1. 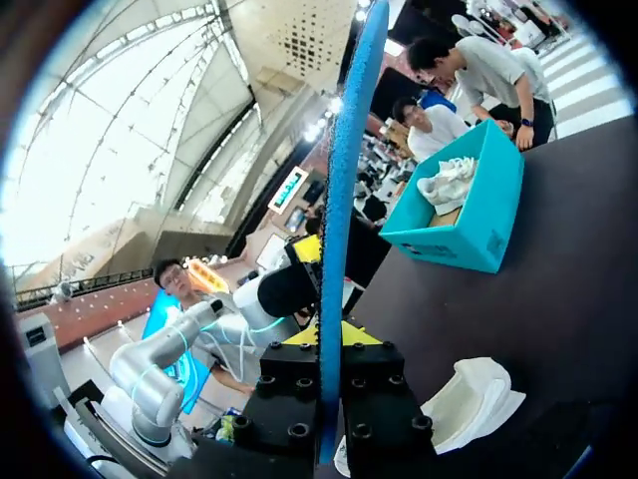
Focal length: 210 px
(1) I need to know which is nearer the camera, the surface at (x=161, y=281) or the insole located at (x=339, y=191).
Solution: insole located at (x=339, y=191)
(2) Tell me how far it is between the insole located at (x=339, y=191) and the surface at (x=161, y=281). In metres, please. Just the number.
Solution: 1.19
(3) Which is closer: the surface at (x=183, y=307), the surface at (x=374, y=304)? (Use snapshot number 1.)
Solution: surface at (x=374, y=304)
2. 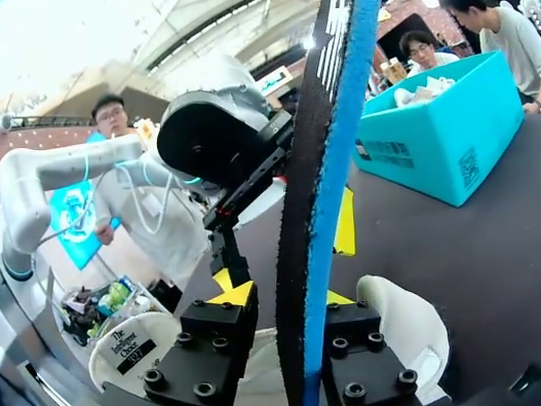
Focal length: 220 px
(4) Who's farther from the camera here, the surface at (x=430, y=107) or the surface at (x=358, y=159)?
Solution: surface at (x=358, y=159)
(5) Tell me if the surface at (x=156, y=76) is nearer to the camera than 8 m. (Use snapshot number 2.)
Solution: yes
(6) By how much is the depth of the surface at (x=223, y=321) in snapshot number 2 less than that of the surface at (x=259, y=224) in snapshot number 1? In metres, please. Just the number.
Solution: 7.29
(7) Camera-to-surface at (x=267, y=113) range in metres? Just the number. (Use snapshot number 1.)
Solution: 5.37
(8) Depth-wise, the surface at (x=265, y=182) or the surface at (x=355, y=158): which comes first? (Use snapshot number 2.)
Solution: surface at (x=265, y=182)
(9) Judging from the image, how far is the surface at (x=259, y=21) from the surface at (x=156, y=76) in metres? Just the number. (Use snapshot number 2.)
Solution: 3.33
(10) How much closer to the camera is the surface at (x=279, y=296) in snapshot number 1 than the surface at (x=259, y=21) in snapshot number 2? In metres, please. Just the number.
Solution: 4.31
